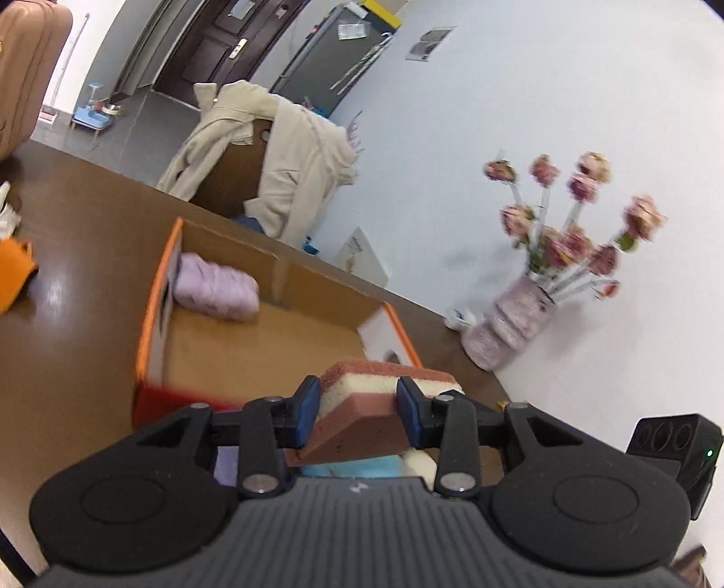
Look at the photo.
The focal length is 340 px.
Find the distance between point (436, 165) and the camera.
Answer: Roughly 129.5 cm
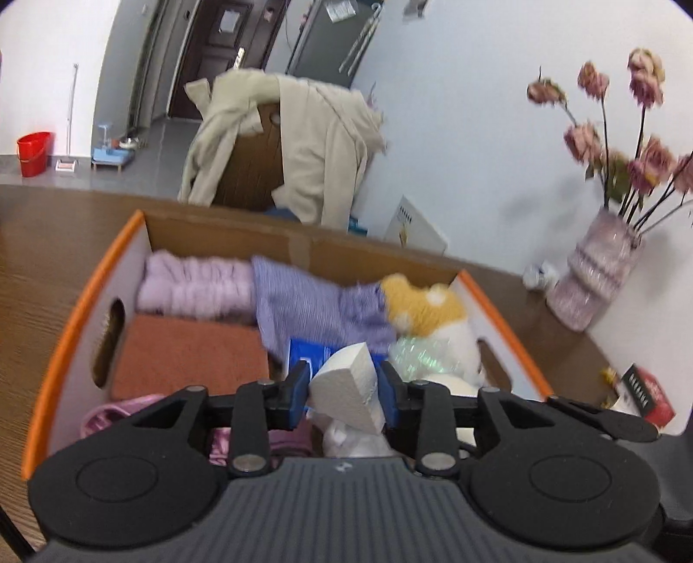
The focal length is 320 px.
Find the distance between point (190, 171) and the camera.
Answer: Roughly 78.2 cm
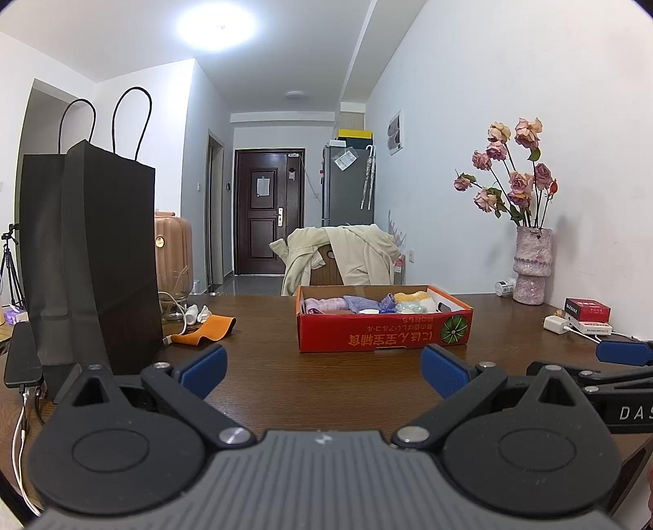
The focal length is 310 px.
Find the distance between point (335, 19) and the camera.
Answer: Roughly 190.1 cm
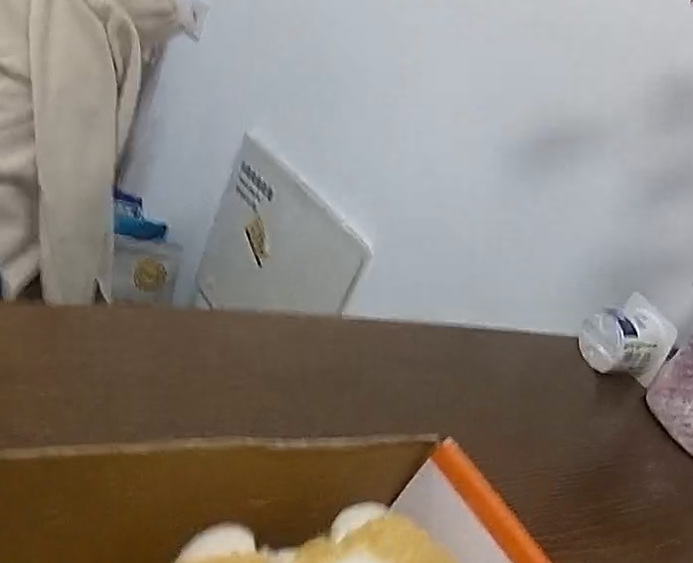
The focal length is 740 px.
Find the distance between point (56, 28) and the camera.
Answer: Roughly 72.5 cm
